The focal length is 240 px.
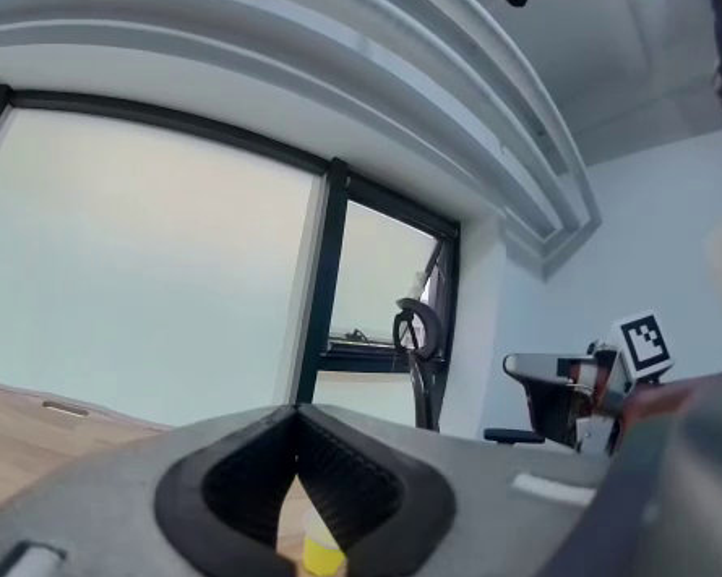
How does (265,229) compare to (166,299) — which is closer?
(166,299)

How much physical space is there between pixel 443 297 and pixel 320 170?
103.7 cm

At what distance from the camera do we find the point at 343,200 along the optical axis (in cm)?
106.8

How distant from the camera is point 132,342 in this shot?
0.616 m

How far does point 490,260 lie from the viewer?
1.396 m

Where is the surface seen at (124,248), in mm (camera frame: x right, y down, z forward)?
(-829, -151, 609)

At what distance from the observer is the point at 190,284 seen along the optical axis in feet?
2.488

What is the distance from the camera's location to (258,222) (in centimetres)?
93.1

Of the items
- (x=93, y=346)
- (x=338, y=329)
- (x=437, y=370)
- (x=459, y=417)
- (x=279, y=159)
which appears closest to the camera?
(x=93, y=346)

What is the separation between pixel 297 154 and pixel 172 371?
104.4cm

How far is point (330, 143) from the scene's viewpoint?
95.1cm

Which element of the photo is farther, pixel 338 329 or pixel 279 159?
pixel 338 329

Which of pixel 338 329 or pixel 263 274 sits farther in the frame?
pixel 338 329

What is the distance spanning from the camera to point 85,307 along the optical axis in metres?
0.512

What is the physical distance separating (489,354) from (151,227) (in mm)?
1673

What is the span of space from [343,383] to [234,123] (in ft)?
4.082

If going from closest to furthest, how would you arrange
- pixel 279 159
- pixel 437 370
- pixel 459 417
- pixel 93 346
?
pixel 93 346, pixel 279 159, pixel 459 417, pixel 437 370

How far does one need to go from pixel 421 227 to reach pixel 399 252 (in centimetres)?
19.3

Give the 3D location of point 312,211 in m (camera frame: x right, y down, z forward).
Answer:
(-0.212, -0.354, 1.074)

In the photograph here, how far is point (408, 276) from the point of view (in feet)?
5.016

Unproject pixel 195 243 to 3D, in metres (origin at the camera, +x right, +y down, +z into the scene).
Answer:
(-0.613, -0.175, 0.774)

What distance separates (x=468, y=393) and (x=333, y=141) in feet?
4.696

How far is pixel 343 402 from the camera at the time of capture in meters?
1.109
